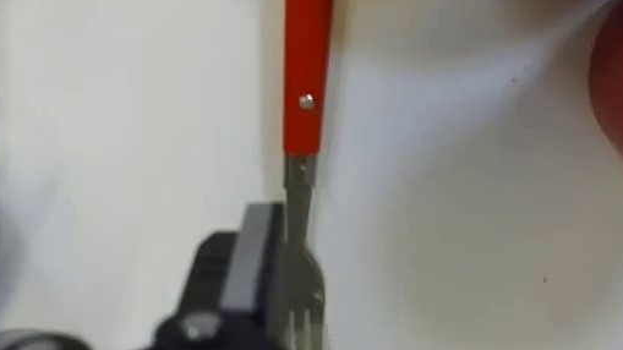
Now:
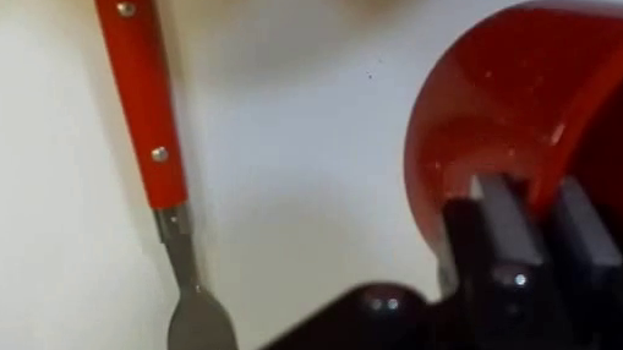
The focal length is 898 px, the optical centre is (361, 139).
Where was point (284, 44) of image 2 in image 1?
[442, 32]
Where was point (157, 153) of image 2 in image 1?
[304, 100]
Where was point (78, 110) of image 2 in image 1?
[243, 48]
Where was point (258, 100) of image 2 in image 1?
[405, 79]
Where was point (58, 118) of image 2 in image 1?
[223, 50]
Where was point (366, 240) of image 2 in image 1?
[470, 240]
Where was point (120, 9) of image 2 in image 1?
out of view
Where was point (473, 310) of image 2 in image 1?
on the gripper
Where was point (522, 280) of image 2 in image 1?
on the gripper
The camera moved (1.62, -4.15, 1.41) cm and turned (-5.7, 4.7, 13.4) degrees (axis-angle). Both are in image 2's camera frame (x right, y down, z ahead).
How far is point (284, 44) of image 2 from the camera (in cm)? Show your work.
Match in image 1: (442, 32)
Lens distortion: small
With the camera's turn undone = (442, 32) rotated by (5.7, -4.7, -13.4) degrees = (332, -66)
Parallax in y = -66 − 44 = -110 px
Pixels from centre = -66 − 139 = -205 px
Depth = (focal length × move down − pixels from centre × move ahead) / parallax = (898 × (-4.15) − (-205) × 1.41) / (-110) = (-3726.7 − (-289.05)) / (-110) = -3437.65 / (-110) = 31.3 cm
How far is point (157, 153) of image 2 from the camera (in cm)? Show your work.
Match in image 1: (304, 100)
Lens distortion: small
With the camera's turn undone = (304, 100) rotated by (5.7, -4.7, -13.4) degrees = (211, 33)
Parallax in y = 33 − 153 = -120 px
Pixels from centre = 33 − 139 = -106 px
Depth = (focal length × move down − pixels from centre × move ahead) / parallax = (898 × (-4.15) − (-106) × 1.41) / (-120) = (-3726.7 − (-149.46)) / (-120) = -3577.24 / (-120) = 29.8 cm
